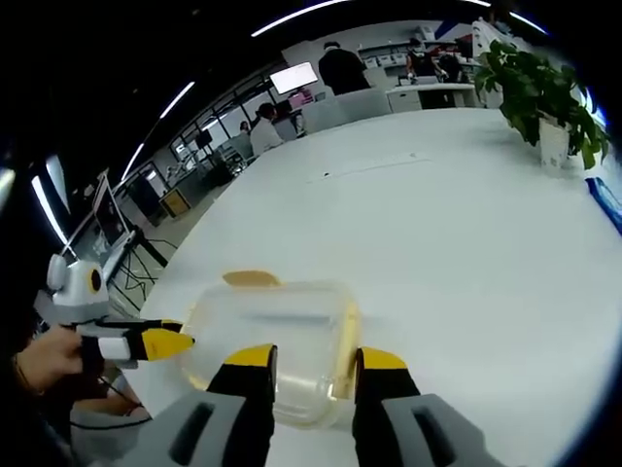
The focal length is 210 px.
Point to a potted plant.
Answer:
(539, 97)

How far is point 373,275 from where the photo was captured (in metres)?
0.226

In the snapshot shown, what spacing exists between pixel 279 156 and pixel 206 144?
3.402 meters

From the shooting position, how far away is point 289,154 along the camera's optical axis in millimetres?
814

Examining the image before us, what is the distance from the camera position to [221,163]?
3777 mm

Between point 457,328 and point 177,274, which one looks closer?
point 457,328

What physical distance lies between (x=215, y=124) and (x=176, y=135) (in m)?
1.290

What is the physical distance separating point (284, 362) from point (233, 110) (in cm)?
502.9

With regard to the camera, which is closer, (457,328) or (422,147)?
(457,328)

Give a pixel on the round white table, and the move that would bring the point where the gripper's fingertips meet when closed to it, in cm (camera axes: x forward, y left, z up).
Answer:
(457, 224), offset (9.4, -18.2, 8.8)

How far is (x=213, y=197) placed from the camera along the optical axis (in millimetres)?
3400

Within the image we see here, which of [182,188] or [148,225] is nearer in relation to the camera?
[182,188]

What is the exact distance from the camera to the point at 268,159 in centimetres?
91.1

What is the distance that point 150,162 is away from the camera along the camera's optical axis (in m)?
3.792

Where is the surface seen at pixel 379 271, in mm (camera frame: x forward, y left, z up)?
(226, -78, -27)

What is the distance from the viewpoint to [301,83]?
1890 mm

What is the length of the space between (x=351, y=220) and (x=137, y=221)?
5.660 m

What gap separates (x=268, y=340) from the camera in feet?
0.629

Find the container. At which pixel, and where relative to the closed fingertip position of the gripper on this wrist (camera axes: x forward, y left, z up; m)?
[267, 336], offset (0.067, 0.057, -0.035)

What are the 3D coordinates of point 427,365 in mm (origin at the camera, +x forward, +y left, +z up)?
(134, -98, -100)
